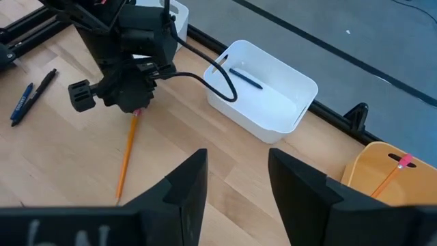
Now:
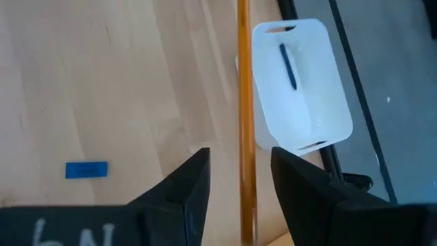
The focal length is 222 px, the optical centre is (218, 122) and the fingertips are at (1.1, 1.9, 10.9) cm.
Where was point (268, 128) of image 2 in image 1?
[261, 127]
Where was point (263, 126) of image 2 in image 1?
[257, 128]
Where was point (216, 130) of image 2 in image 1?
[232, 157]
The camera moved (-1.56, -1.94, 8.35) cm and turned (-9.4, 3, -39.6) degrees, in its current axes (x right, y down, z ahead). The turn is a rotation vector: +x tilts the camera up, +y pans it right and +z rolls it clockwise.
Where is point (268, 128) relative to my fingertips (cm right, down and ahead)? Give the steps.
In image 1: (261, 127)
Lens distortion: small
With the camera's turn undone = (261, 127) rotated by (9.4, -3, 39.6) degrees = (249, 116)
Parallax in x = 249 − 268 = -19 px
Pixels from centre = 249 − 218 = 31 px
Depth = (focal length × move right − pixels from centre × move ahead) ÷ parallax = (222 × (-1.56) − 31 × 8.35) ÷ (-19) = (-346.32 − 258.85) ÷ (-19) = -605.17 ÷ (-19) = 31.9 cm
Right of the camera ≈ 7.0 cm
Down from the camera ≈ 0.9 cm
Offset = (right, down, depth) − fingertips = (7.0, 0.9, 31.9) − (1.1, 1.9, 10.9) = (5.9, -1.0, 21.0) cm
Between the fingers? no
